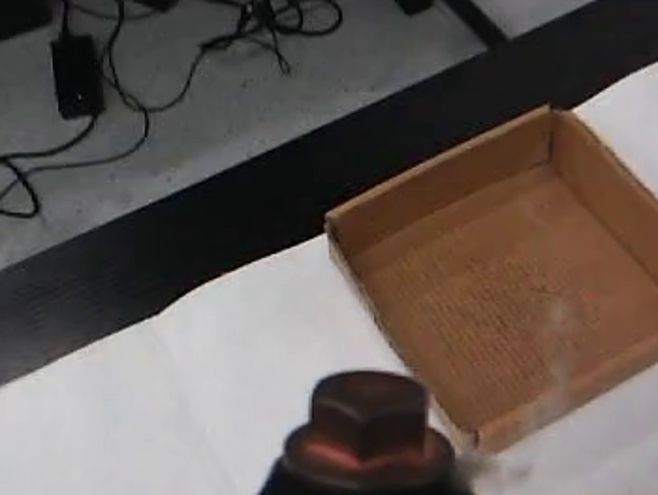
**narrower than 20 centimeters, the box?**
Yep.

**Which of the two, the box or the bolt, is further from the camera?**
The box.

